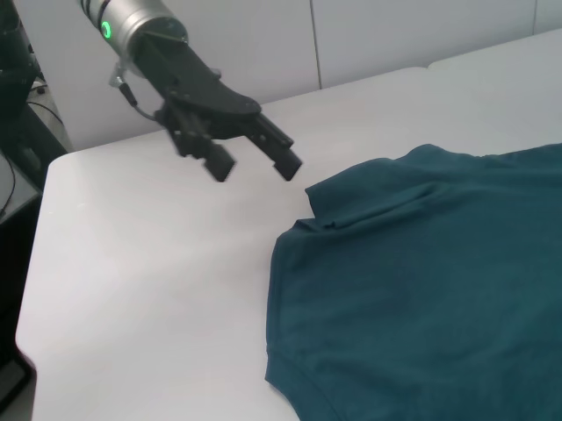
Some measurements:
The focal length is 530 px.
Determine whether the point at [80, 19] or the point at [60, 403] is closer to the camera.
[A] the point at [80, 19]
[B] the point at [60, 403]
B
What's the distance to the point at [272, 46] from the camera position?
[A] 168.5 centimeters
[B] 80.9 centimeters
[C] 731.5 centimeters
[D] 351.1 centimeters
B
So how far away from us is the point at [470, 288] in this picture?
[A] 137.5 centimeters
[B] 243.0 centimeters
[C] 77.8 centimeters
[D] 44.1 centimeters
D
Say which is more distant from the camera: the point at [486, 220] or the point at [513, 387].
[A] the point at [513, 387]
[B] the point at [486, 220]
B
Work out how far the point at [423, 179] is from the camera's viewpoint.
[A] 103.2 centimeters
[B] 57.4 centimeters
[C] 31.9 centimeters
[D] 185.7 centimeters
B
